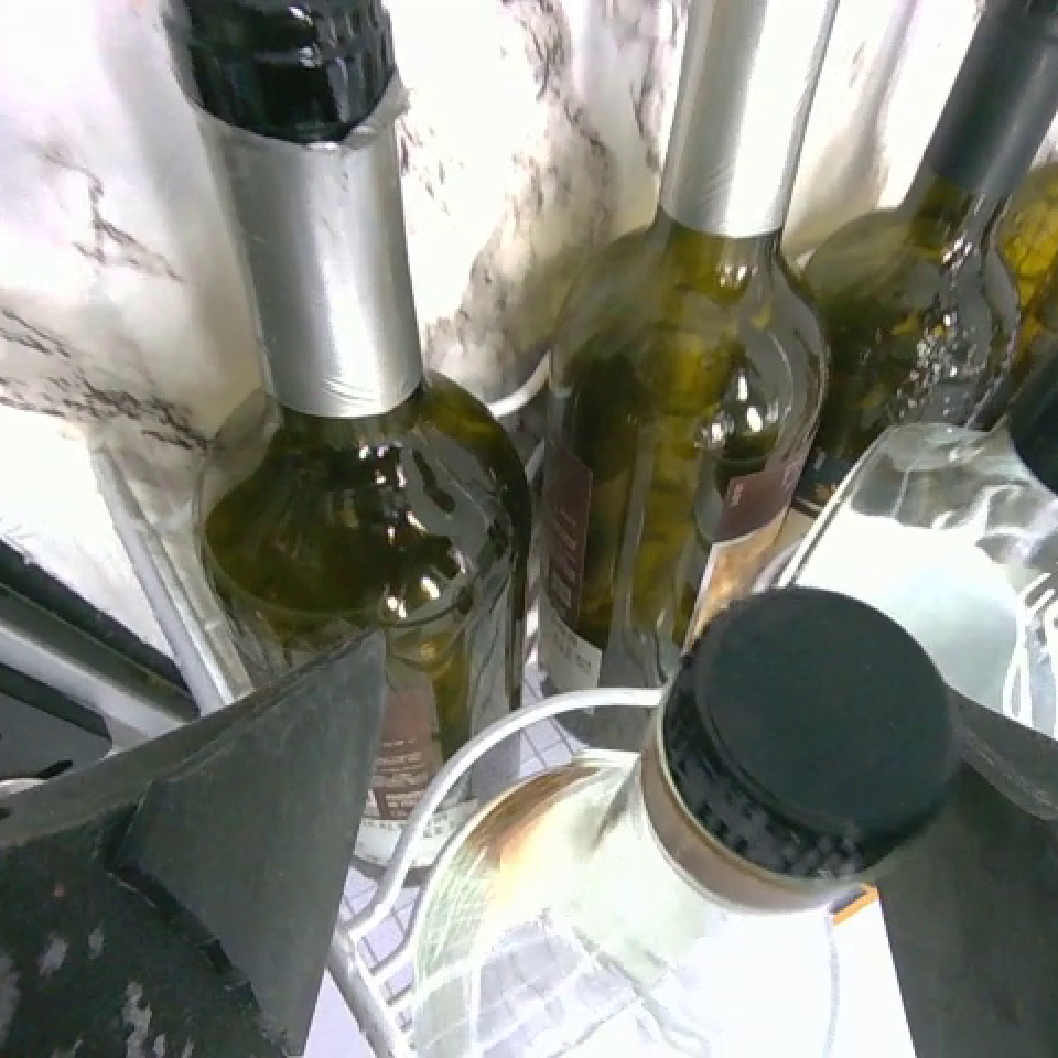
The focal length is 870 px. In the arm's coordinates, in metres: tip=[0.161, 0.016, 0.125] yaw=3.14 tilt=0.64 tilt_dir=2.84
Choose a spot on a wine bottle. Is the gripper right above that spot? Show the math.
Wine bottle: at (364, 490)
Going straight down, the gripper lands at: (444, 423)
Gap right in the picture ≈ -0.020 m
Gap up in the picture ≈ 0.001 m
Picture right, in the arm's axes = (cos(yaw), sin(yaw)) = (cos(3.14), sin(3.14)) = (-1.000, 0.002)
Picture up, in the arm's axes = (-sin(yaw), cos(yaw)) = (-0.002, -1.000)
Move = gap right × picture right + gap up × picture up = -0.020 × (-1.000, 0.002) + 0.001 × (-0.002, -1.000) = (0.020, -0.001) m
Goal = tip + move = (0.161, 0.016) + (0.020, -0.001) = (0.181, 0.015) m
Distance to move = √(0.020² + (-0.001)²) = 0.02002 m
Lined up (within 0.02 m)? 0.02002 ≥ 0.02, so no
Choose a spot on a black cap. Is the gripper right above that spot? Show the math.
Black cap: at (805, 721)
Going straight down, the gripper lands at: (444, 423)
Gap right in the picture ≈ -0.001 m
Gap up in the picture ≈ 0.058 m (as if seen from straight overhead; perspective puts the point's pixel below the landing spot)
Picture right, in the arm's axes = (cos(yaw), sin(yaw)) = (cos(3.14), sin(3.14)) = (-1.000, 0.002)
Picture up, in the arm's axes = (-sin(yaw), cos(yaw)) = (-0.002, -1.000)
Move = gap right × picture right + gap up × picture up = -0.001 × (-1.000, 0.002) + 0.058 × (-0.002, -1.000) = (0.001, -0.058) m
Goal = tip + move = (0.161, 0.016) + (0.001, -0.058) = (0.162, -0.042) m
Distance to move = √(0.001² + (-0.058)²) = 0.058 m
Lined up (within 0.02 m)? 0.058 ≥ 0.02, so no
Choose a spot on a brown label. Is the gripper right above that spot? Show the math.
Brown label: at (408, 759)
Going straight down, the gripper lands at: (444, 423)
Gap right in the picture ≈ -0.044 m
Gap up in the picture ≈ -0.078 m
Picture right, in the arm's axes = (cos(yaw), sin(yaw)) = (cos(3.14), sin(3.14)) = (-1.000, 0.002)
Picture up, in the arm's axes = (-sin(yaw), cos(yaw)) = (-0.002, -1.000)
Move = gap right × picture right + gap up × picture up = -0.044 × (-1.000, 0.002) + (-0.078) × (-0.002, -1.000) = (0.044, 0.078) m
Goal = tip + move = (0.161, 0.016) + (0.044, 0.078) = (0.205, 0.094) m
Distance to move = √(0.044² + 0.078²) = 0.090 m
Lined up (within 0.02 m)? 0.090 ≥ 0.02, so no
